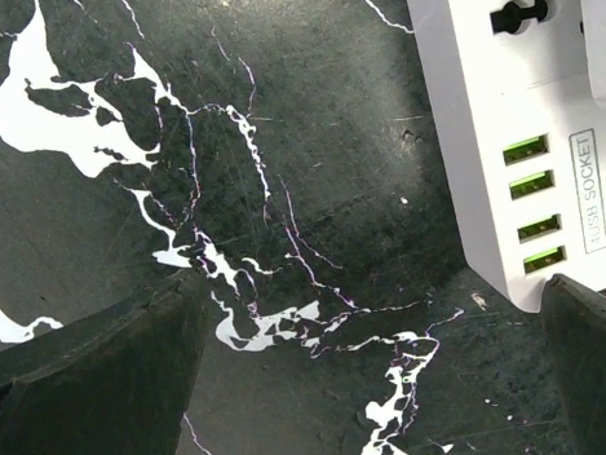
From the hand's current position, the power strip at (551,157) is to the right.
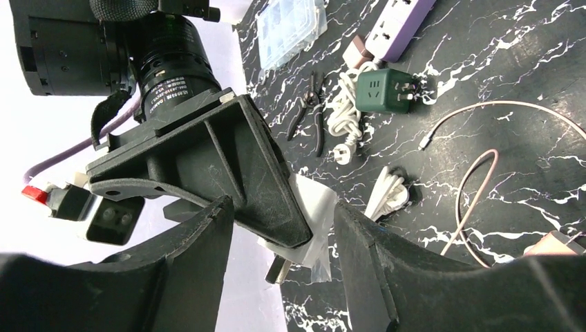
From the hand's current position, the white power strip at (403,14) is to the right.
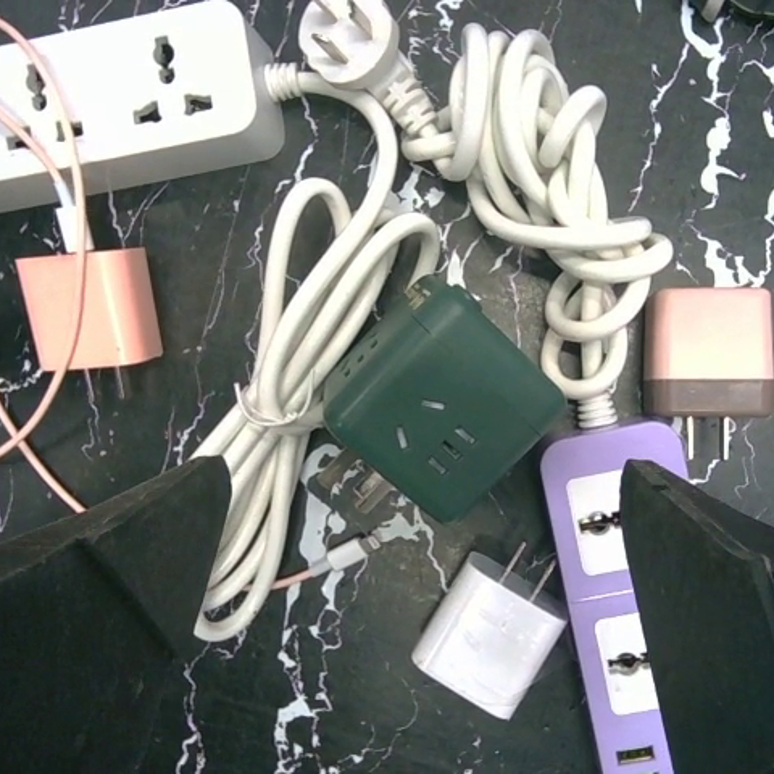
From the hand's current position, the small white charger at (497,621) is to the right.
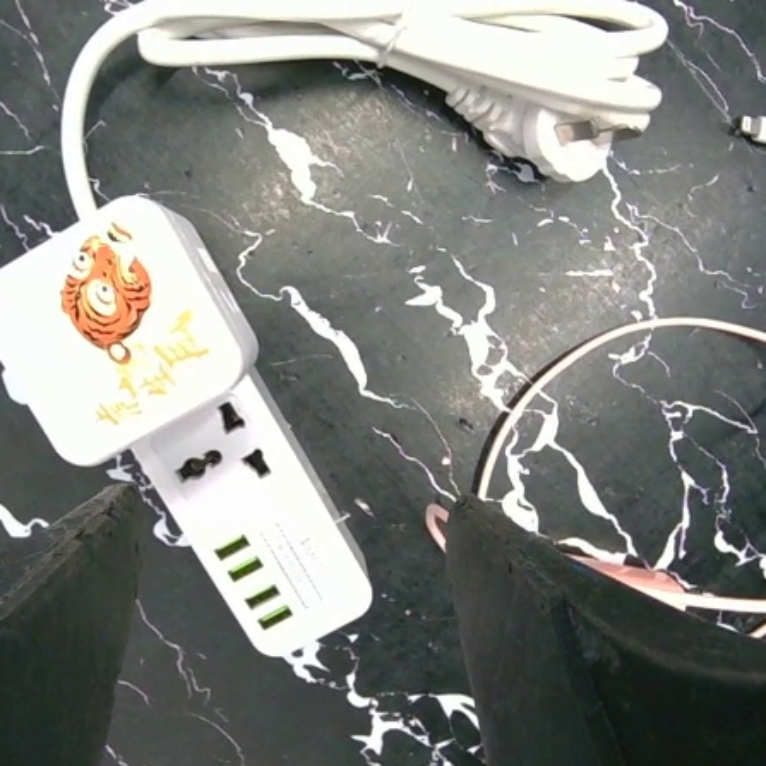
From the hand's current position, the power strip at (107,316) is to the left.
